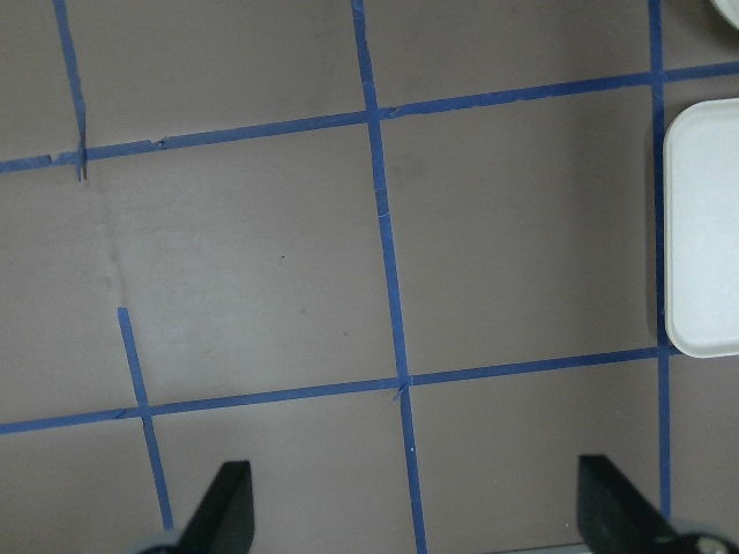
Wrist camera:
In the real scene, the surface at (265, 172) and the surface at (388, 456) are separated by 29.0 centimetres, point to point.
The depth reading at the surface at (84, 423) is 51.4 centimetres.
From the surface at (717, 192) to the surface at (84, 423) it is 61.5 centimetres.
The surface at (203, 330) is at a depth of 49.4 centimetres.
